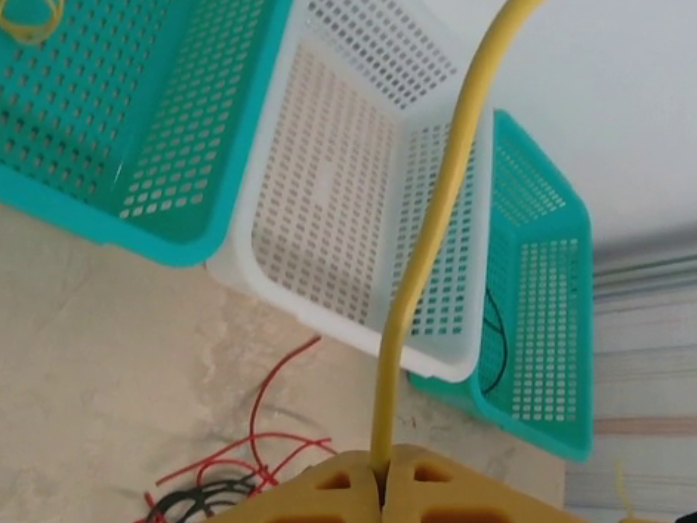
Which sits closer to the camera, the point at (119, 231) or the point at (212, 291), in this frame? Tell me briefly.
The point at (119, 231) is the nearer one.
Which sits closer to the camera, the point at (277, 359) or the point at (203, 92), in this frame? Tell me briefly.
The point at (203, 92) is the nearer one.
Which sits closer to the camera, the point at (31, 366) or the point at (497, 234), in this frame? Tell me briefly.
The point at (31, 366) is the nearer one.
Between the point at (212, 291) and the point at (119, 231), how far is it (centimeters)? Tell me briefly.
Estimated: 16 cm.
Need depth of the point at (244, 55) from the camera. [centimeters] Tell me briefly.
Around 41 cm.
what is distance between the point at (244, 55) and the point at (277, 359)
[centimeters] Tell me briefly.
They're about 24 cm apart.
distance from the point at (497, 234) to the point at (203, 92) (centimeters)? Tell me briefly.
About 51 cm.
